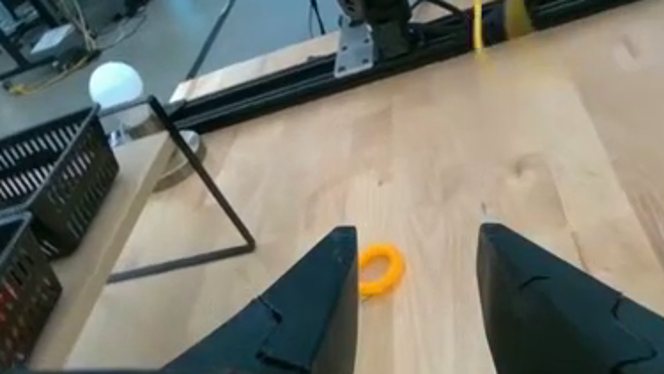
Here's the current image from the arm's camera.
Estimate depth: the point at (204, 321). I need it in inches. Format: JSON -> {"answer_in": 20.3}
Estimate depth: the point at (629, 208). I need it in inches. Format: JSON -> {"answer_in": 16.4}
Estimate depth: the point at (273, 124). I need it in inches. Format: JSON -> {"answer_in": 28.5}
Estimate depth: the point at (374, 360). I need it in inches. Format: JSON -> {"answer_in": 16.3}
